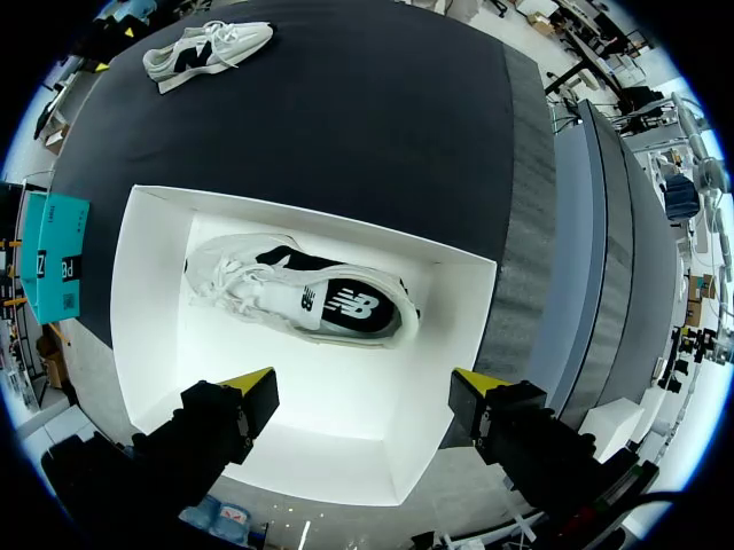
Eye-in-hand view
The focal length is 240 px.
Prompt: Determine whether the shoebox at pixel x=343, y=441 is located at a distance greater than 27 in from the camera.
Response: no

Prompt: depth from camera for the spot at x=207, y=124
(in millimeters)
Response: 282 mm

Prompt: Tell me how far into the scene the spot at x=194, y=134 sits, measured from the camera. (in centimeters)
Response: 28.1 cm

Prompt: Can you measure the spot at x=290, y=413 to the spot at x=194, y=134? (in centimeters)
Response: 49.1 cm

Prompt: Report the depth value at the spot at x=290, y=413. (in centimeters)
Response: 32.1 cm

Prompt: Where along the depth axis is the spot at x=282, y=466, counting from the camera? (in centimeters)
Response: 23.5 cm

